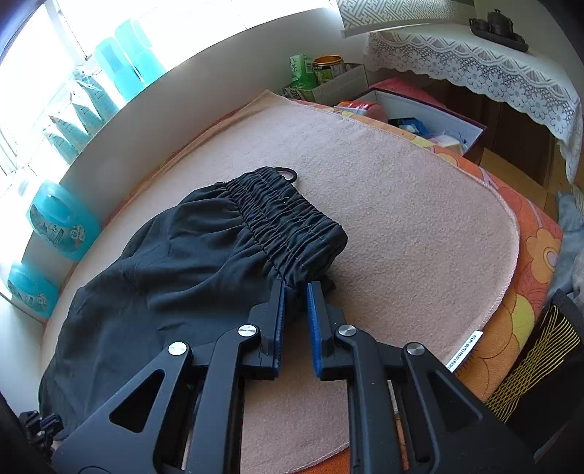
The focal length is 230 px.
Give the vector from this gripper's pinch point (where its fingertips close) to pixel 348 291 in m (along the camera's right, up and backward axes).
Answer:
(0.040, -0.007, -0.027)

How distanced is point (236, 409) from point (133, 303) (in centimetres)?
21.0

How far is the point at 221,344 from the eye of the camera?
67mm

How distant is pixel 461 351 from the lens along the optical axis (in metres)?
0.099

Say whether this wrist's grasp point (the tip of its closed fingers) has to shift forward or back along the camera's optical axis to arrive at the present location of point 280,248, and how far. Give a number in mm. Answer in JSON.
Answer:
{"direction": "forward", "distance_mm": 22}

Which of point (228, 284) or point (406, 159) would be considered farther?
point (406, 159)

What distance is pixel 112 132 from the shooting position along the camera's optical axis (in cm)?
35.6

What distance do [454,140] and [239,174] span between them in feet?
1.193

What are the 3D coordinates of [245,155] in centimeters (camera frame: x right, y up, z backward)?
(-7.0, 11.3, -32.1)

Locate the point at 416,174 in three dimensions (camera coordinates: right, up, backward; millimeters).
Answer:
(124, 56, -195)

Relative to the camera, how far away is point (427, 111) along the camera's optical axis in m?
0.377

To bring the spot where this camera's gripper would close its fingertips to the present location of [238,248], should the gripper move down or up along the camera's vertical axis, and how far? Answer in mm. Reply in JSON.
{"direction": "up", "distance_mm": 23}

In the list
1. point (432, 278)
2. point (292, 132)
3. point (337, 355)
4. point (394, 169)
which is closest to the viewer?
point (337, 355)

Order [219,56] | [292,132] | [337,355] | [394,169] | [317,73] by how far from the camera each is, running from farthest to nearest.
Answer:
[317,73]
[219,56]
[292,132]
[394,169]
[337,355]

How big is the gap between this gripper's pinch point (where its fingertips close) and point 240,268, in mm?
43

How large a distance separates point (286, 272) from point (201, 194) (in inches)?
5.17

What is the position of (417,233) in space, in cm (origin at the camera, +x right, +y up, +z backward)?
(10.0, -0.2, -16.2)

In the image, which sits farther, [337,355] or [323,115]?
[323,115]

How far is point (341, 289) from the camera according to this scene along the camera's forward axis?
6.23 inches

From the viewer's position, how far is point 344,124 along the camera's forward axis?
287mm

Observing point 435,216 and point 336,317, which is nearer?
point 336,317

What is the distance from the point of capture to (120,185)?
438 millimetres

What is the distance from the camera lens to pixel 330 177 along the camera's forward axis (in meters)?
0.231

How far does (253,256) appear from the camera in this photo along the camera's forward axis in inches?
6.05

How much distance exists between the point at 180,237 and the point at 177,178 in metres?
0.231

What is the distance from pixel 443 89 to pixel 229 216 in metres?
0.774

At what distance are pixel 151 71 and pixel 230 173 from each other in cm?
41.5
